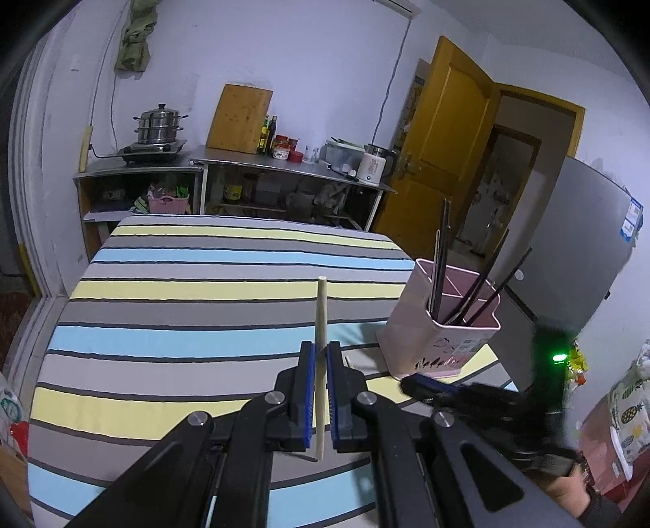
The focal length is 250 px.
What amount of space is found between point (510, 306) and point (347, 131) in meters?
1.52

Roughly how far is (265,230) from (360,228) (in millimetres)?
1173

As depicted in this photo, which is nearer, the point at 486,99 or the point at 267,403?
the point at 267,403

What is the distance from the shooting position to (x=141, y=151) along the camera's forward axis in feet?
2.77

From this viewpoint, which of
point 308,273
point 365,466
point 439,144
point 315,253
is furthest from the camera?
point 439,144

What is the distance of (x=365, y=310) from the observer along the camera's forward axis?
16.95 inches

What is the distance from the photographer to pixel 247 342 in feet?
1.01

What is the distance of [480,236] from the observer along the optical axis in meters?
3.42

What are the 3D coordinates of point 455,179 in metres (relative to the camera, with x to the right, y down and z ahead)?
(1.057, -0.831, 1.656)

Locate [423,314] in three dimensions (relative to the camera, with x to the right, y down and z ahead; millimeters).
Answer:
(122, 37, 283)

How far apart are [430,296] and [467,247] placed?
3.76m

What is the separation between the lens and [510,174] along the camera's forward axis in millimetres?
2639

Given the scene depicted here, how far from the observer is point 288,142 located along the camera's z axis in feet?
4.67

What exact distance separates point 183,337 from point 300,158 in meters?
1.45

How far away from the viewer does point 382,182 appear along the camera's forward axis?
4.614 feet

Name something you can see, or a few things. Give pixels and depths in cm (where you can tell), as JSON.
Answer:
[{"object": "pale wooden chopstick", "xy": [322, 309]}, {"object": "striped table", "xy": [203, 284], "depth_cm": 36.9}]

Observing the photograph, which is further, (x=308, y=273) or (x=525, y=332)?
(x=525, y=332)

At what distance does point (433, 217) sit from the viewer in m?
1.84
